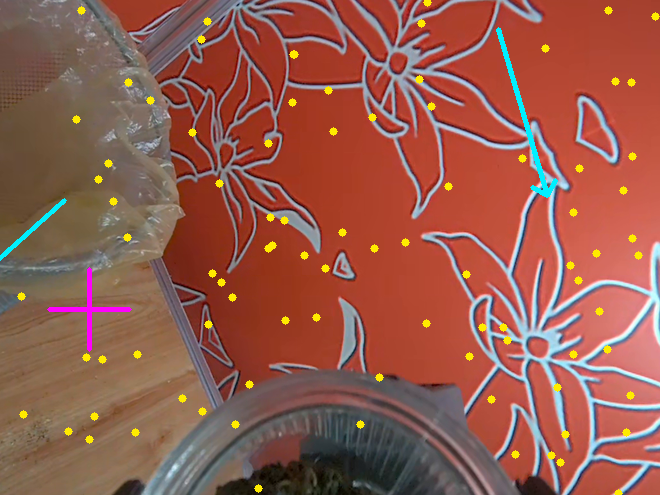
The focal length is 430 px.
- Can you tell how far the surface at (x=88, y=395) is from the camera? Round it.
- 19 in
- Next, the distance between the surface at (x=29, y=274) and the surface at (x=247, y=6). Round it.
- 24 in
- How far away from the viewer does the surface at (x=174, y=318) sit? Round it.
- 26 in
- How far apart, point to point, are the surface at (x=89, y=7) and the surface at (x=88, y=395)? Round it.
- 15 in
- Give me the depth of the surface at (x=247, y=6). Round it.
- 27 in
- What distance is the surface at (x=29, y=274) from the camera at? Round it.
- 8 in
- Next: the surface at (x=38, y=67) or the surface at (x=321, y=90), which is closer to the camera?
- The surface at (x=38, y=67)
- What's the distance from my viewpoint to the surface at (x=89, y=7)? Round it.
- 13 in
